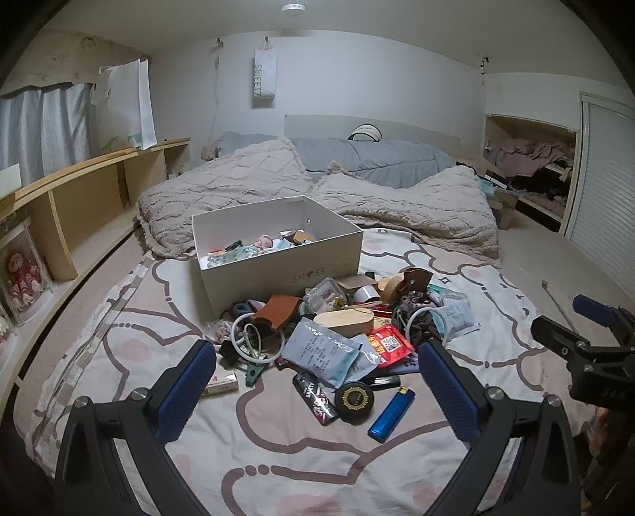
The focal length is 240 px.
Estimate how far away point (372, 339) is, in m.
0.34
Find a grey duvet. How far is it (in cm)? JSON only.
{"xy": [381, 159], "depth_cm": 100.0}
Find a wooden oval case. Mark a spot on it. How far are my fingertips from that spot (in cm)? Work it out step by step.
Where the fingertips would meet: pixel (314, 335), depth ≈ 13.1 cm
Wooden oval case: pixel (344, 322), depth ≈ 34.1 cm
Ahead = object depth - fingertip depth = 34.1 - 13.1 = 21.0 cm
Right of the fingertips ≈ 4.3 cm
Down from the fingertips ≈ 3.8 cm
Straight-line distance = √(ahead² + right² + down²) = √(21.0² + 4.3² + 3.8²) = 21.8 cm
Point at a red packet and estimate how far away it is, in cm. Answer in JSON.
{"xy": [389, 343], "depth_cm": 32.7}
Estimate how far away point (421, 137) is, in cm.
126.1
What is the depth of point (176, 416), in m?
0.07
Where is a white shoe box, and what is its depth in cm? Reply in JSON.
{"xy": [278, 254], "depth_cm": 38.8}
